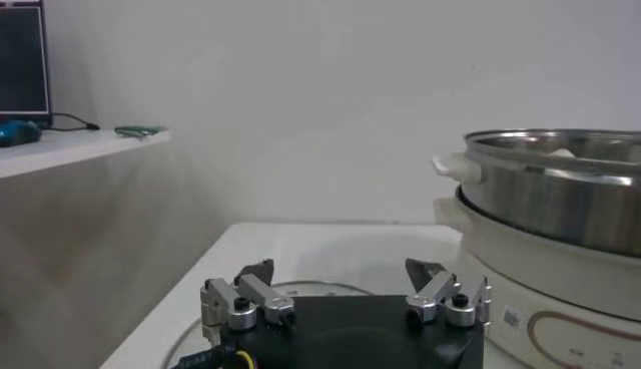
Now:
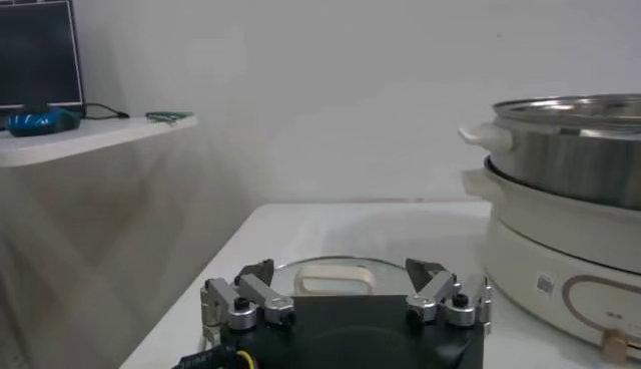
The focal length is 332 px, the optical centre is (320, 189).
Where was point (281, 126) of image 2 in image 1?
[258, 144]
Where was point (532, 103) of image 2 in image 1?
[501, 134]
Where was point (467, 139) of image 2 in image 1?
[438, 171]
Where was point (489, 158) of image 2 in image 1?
[460, 188]
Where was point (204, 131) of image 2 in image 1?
[179, 146]
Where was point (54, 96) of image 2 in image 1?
[19, 104]
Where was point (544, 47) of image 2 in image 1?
[514, 80]
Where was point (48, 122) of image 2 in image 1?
[4, 135]
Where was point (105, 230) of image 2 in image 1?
[68, 244]
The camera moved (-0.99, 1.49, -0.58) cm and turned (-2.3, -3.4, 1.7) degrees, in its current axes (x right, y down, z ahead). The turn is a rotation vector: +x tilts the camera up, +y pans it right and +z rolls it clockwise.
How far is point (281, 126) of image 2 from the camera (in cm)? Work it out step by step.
Same point in image 1: (258, 144)
Lens distortion: small
With the camera's turn undone = (258, 144) rotated by (2.3, 3.4, -1.7) degrees = (276, 132)
Disparity in y = 132 - 126 = 6 px, too small to triangulate
Estimated depth ≈ 71.9 cm
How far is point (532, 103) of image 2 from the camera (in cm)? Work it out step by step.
Same point in image 1: (501, 134)
Lens distortion: small
With the camera's turn undone = (501, 134) rotated by (2.3, 3.4, -1.7) degrees = (527, 112)
Disparity in y = 112 - 103 = 9 px, too small to triangulate
Estimated depth ≈ 46.2 cm
